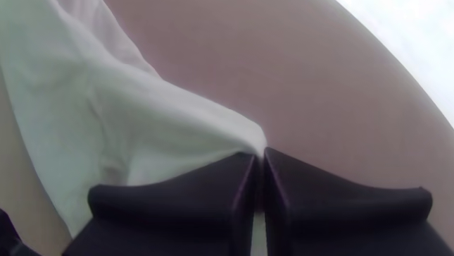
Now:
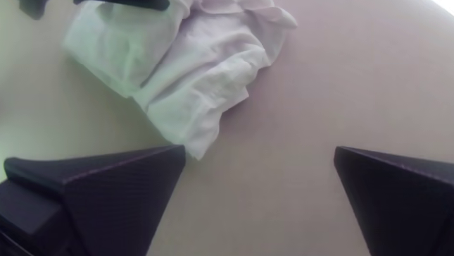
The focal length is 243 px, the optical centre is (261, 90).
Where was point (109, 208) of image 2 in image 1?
on the gripper
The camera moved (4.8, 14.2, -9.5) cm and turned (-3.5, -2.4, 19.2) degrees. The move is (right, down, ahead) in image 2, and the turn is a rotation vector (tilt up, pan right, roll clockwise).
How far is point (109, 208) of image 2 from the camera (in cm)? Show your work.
In image 1: it moves with the camera, so can't triangulate
Estimated depth ≈ 5.1 cm
